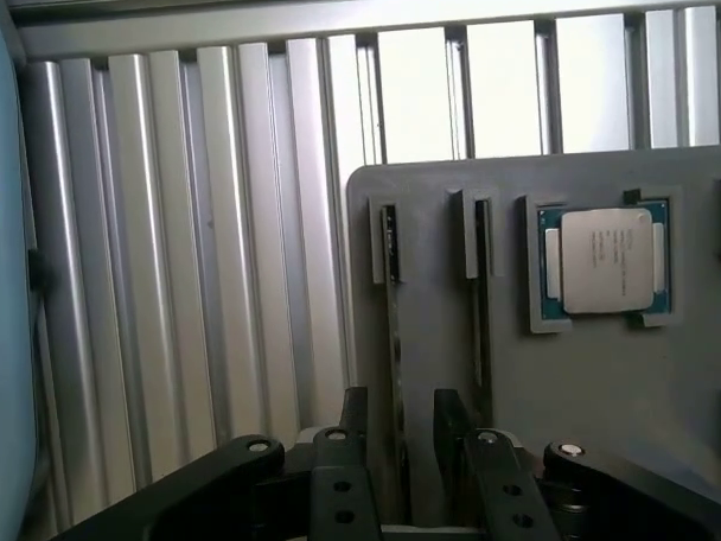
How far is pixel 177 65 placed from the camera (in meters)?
0.21

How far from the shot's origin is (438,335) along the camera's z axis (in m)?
0.21

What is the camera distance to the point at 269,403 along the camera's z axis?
8.55 inches

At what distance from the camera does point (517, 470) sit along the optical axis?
9.1 centimetres

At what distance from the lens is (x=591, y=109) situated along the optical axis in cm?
20.9

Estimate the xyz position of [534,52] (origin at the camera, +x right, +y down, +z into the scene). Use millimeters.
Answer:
(78, -98, 209)

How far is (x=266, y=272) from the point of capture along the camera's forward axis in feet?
0.71

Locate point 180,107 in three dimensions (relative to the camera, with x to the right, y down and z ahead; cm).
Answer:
(-8.2, -7.5, 21.3)

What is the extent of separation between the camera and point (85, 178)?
21.5 cm

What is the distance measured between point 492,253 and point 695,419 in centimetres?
12.5

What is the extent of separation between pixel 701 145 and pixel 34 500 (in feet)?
1.15

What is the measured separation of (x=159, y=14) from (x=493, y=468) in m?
0.23

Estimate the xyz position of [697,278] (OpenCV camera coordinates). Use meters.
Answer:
(0.149, 0.003, 0.203)

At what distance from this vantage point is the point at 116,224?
0.711 feet

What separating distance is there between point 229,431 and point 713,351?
222 mm

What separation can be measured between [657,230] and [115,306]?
241 mm

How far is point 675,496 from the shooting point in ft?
0.27

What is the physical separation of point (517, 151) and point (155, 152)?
0.542ft
